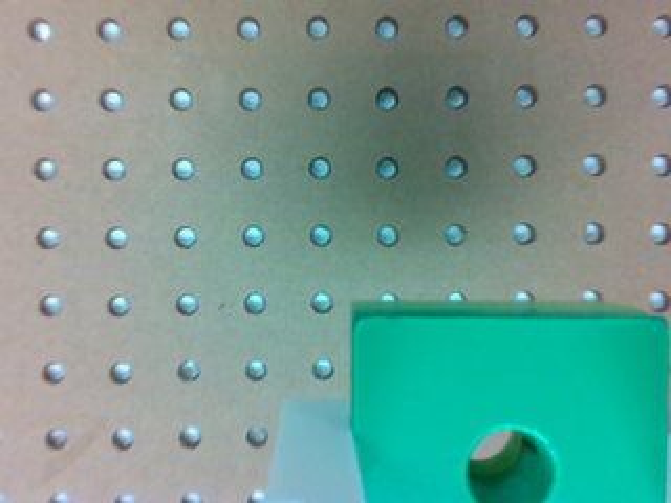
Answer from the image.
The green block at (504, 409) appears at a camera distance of 11.6 centimeters.
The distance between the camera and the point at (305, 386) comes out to 24.3 centimeters.
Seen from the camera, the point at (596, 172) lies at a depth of 23.9 centimeters.
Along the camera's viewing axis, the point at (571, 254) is 24.1 centimeters out.
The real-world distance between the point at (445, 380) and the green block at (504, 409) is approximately 1.2 centimeters.
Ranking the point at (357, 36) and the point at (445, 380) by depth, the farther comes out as the point at (357, 36).
